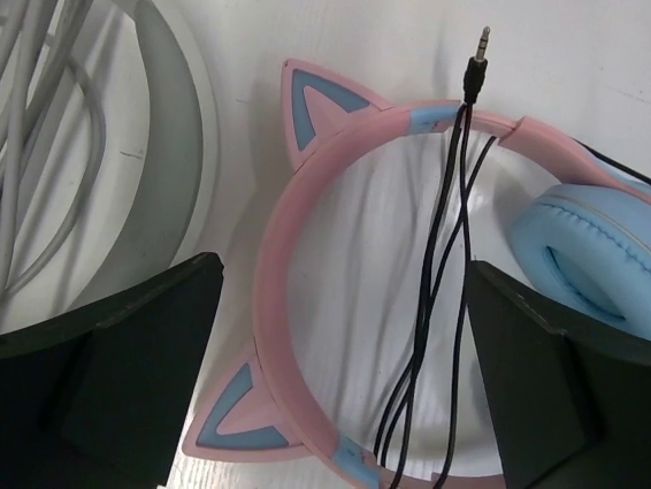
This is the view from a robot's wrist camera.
camera to the pink headband at pixel x=260, y=414 distance pls
0.182 m.
How far is the headphones at pixel x=605, y=244 laterally from where the fingertips are?
Right: 0.104 m.
If the hand keeps moving straight where it points, how far until the fingertips are level with the headphones at pixel x=605, y=244?
0.024 m.
Distance of the cat ear at pixel x=324, y=102 from the lens?
0.184 m.
